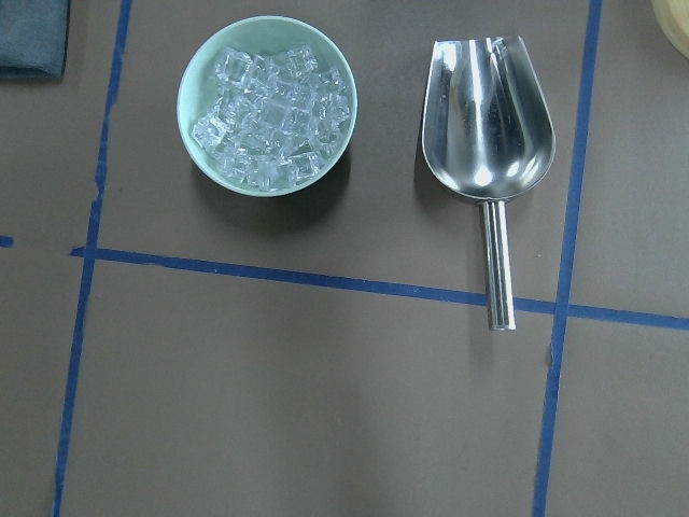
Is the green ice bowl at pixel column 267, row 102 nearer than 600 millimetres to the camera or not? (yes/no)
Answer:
Yes.
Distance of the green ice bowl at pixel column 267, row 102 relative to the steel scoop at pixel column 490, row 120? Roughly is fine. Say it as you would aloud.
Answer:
One hundred seventy-five millimetres.
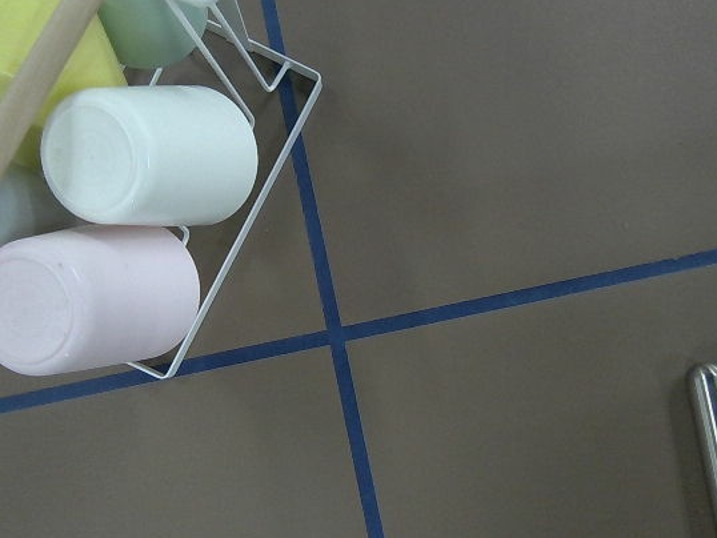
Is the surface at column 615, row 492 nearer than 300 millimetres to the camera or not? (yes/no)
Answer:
No.
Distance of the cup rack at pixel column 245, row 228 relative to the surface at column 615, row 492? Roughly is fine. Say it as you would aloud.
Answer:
Two hundred ninety-five millimetres.
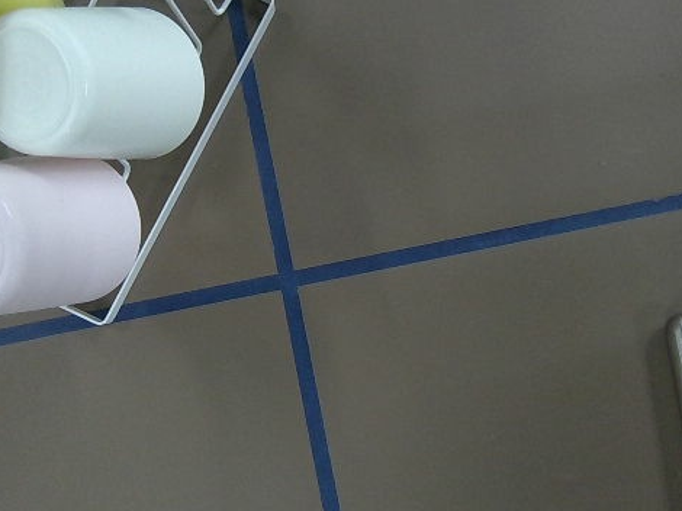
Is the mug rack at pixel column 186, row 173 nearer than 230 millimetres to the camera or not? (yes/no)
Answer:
No.
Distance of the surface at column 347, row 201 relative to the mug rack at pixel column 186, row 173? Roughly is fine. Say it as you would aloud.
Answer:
One hundred millimetres.
